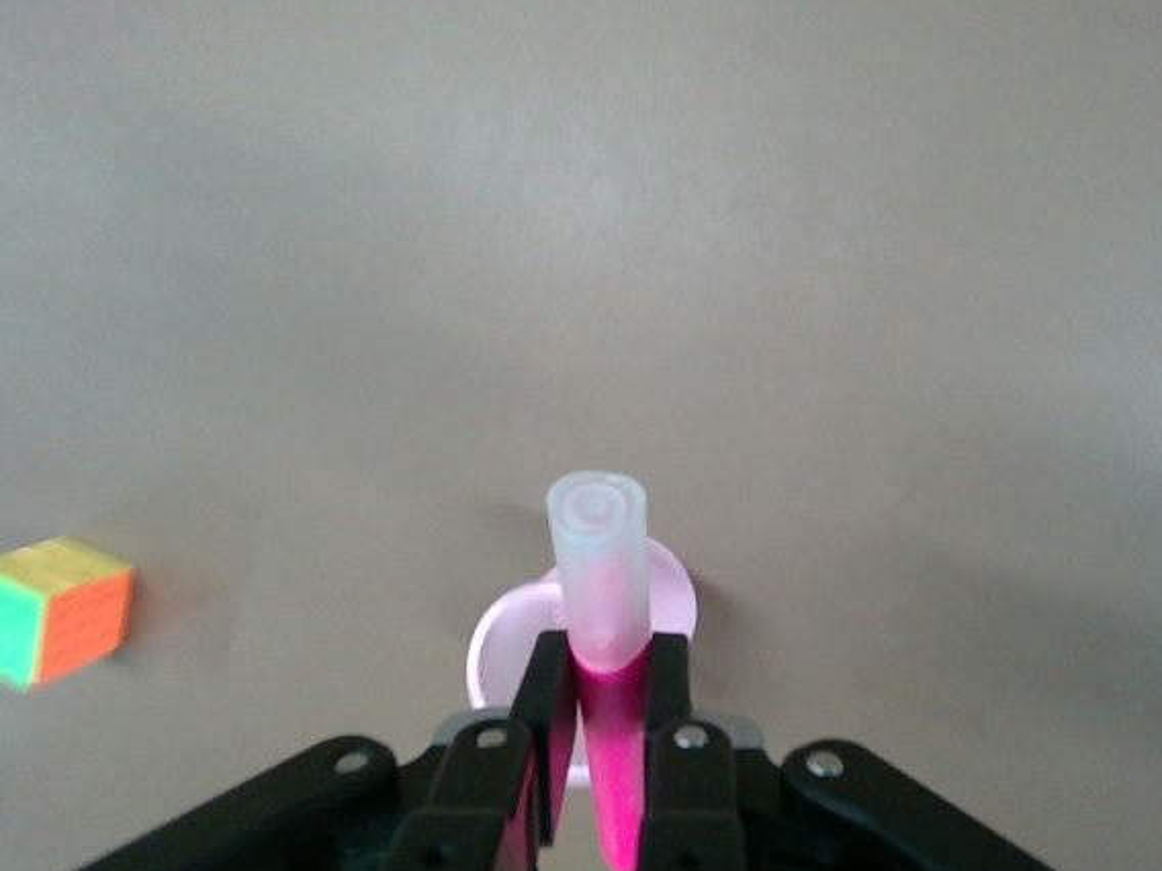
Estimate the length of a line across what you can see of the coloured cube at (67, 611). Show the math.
Physical size ≈ 8.5 cm
Edge pixels: (67, 538), (67, 673)
Apparent size = 673 - 538 = 135 px
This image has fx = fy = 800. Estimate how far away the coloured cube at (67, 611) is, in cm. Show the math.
Depth = focal length * physical size / apparent size = 800 * 8.5 / 135 = 50.4 cm
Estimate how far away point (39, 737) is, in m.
0.547
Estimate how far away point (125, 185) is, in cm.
47.4
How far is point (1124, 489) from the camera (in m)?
0.368
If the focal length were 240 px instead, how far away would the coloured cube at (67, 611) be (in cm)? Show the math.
Depth = focal length * physical size / apparent size = 240 * 8.5 / 135 = 15.1 cm
